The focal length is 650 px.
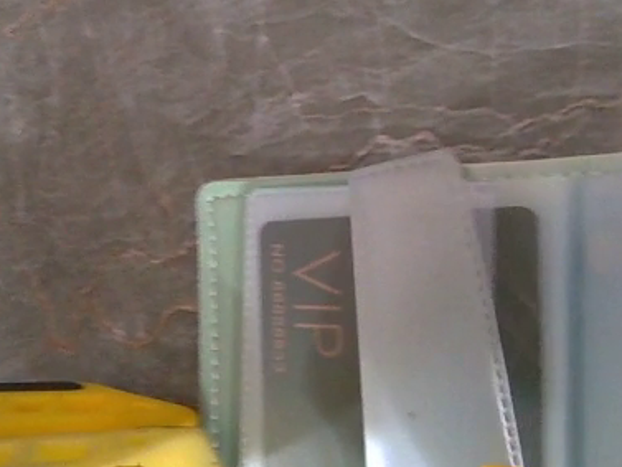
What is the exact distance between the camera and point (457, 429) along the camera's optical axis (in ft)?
0.327

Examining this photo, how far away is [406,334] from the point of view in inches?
4.09

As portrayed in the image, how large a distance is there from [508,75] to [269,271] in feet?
0.186

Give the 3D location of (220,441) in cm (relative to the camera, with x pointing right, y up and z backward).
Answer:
(-1.9, -4.4, -13.5)

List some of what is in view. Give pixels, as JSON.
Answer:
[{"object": "clear sleeve", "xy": [429, 362]}]

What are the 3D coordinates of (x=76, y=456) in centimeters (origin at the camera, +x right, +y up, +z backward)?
(-4.2, -4.0, -11.3)

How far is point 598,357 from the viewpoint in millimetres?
91

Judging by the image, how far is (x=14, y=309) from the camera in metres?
0.198

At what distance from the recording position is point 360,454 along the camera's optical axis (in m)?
0.113

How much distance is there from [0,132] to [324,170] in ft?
0.414

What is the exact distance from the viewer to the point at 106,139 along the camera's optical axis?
174 millimetres

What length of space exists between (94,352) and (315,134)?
0.089 m

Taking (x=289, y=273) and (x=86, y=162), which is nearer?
(x=289, y=273)

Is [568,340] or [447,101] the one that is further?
[447,101]

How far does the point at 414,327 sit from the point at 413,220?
1.7 cm

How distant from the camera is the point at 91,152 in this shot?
0.178 metres

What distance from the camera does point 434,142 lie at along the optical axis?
119 millimetres

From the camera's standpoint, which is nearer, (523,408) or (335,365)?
(523,408)
